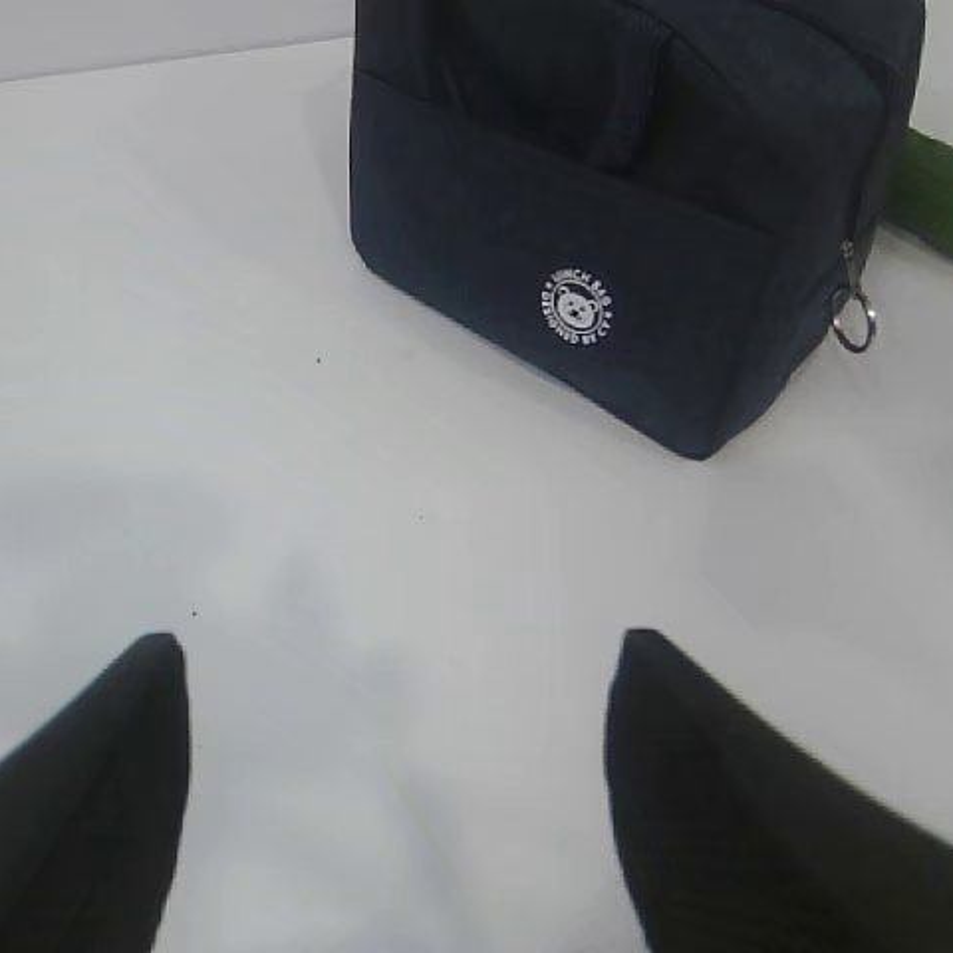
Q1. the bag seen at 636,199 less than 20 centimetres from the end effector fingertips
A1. no

